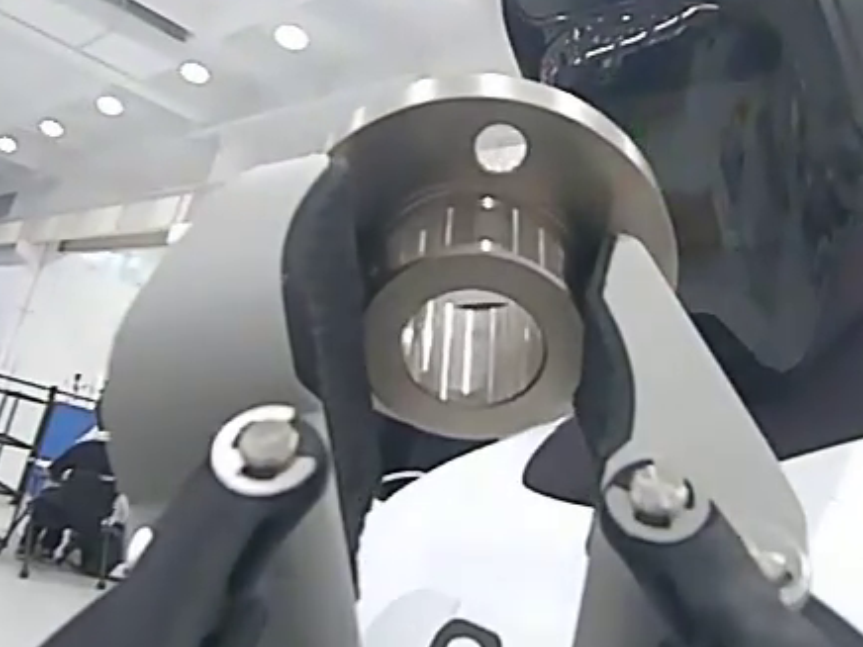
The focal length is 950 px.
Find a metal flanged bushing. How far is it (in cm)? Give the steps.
Pixel: (487, 188)
Edge pixels: (485, 76), (538, 424)
Apparent span = √((538 − 485)² + (424 − 76)²) = 352 px
Actual span ≈ 5.0 cm
Distance = focal length × actual span ÷ apparent span = 950 × 5.0 ÷ 352 = 13.5 cm
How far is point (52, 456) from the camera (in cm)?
572.3
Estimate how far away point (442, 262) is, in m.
0.119
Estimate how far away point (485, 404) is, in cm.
13.6
